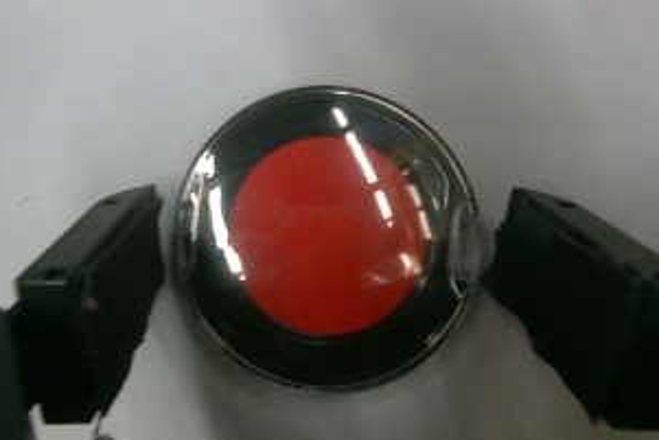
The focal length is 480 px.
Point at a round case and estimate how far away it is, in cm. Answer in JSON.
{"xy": [327, 244], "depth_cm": 9.6}
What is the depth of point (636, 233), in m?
0.104
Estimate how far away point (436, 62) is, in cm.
11.0
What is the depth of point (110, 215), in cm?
7.7
